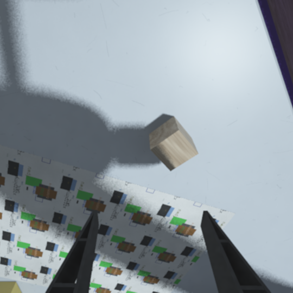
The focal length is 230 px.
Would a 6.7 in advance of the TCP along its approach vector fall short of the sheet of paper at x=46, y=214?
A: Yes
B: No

B

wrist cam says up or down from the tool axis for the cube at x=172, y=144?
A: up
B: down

A

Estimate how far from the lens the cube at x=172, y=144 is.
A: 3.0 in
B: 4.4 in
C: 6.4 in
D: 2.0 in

C

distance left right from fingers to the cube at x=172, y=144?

0.7 in right

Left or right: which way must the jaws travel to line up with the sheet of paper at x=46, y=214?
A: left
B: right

A

